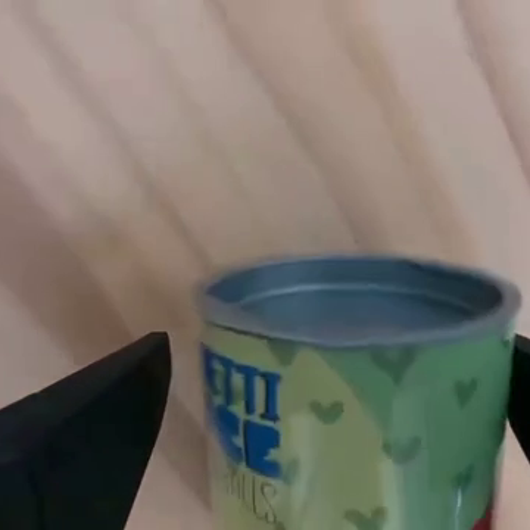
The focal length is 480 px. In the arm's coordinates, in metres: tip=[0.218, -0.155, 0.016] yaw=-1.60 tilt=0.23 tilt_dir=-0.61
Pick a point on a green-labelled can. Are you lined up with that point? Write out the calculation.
Green-labelled can: at (358, 386)
Going straight down, the gripper lands at: (339, 350)
Gap right in the image ~ -0.005 m, after correcting for the viewing angle (in raw pixels, the point is right of the landing spot)
Gap up in the image ~ 0.007 m, after correcting for the viewing angle (in raw pixels, the point is below the landing spot)
Image right, in the arm's axes = (cos(yaw), sin(yaw)) = (cos(-1.60), sin(-1.60)) = (-0.029, -1.000)
Image up, in the arm's axes = (-sin(yaw), cos(yaw)) = (1.000, -0.029)
Move = gap right * image right + gap up * image up = -0.005 * (-0.029, -1.000) + 0.007 * (1.000, -0.029) = (0.007, 0.005) m
Goal = tip + move = (0.218, -0.155) + (0.007, 0.005) = (0.225, -0.150) m
Length of the move = sqrt(0.007**2 + 0.005**2) = 0.009 m
Lined up (within 0.02 m)? 0.009 < 0.02, so yes
